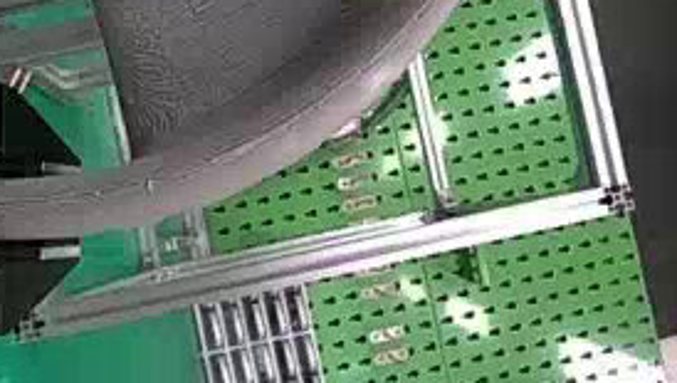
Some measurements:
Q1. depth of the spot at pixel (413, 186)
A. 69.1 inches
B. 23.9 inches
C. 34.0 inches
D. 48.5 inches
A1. D.

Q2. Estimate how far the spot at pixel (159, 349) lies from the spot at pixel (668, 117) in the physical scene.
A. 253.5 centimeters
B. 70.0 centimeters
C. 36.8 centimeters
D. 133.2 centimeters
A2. D.

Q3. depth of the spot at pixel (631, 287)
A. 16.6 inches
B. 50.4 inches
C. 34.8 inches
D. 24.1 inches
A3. B.

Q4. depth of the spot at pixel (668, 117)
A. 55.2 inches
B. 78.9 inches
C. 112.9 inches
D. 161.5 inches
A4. A.

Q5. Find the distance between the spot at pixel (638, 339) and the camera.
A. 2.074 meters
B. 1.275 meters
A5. B.

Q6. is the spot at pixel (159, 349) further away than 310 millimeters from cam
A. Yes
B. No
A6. A.

